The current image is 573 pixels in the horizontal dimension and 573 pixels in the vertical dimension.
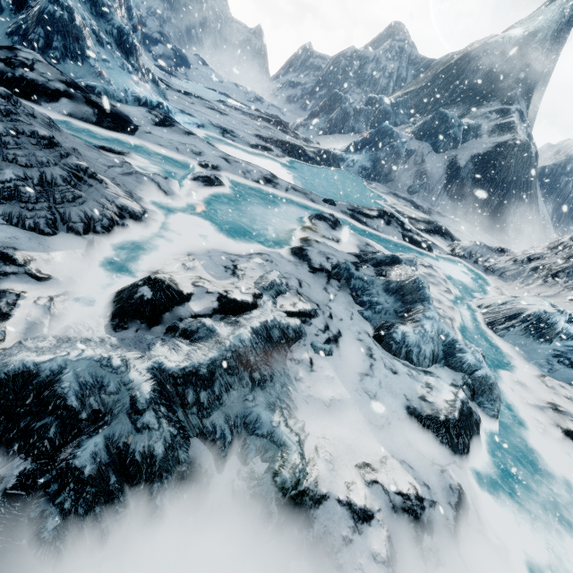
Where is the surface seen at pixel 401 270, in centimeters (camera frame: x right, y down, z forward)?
(316, -43, 787)

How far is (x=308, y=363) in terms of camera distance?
4.79 metres

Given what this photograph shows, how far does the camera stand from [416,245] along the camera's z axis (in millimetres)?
15086

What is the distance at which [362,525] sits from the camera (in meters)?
3.14

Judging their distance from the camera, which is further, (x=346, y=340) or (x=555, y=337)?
(x=555, y=337)

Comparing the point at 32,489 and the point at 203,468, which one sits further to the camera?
the point at 203,468

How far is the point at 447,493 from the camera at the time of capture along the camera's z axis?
152 inches

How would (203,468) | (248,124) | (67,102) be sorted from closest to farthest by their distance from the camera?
1. (203,468)
2. (67,102)
3. (248,124)

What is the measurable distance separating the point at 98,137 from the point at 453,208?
115ft

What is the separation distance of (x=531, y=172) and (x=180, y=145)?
138 ft

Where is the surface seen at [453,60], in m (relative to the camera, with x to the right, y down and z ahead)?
(27.92, -37.80, 47.91)

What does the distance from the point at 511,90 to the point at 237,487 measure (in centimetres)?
5938

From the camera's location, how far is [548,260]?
15930 mm

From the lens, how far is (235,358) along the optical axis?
12.6 ft

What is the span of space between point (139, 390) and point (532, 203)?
154 ft

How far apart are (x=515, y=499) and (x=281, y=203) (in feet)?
37.5

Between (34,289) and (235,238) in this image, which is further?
(235,238)

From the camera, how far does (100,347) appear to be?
10.6 feet

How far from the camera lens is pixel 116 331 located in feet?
12.6

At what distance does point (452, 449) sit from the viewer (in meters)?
4.55

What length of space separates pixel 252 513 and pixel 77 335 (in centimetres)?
297

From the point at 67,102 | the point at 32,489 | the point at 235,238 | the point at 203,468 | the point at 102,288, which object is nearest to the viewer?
the point at 32,489

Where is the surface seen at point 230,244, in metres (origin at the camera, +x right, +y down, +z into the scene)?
(-1.45, -1.08, 7.41)
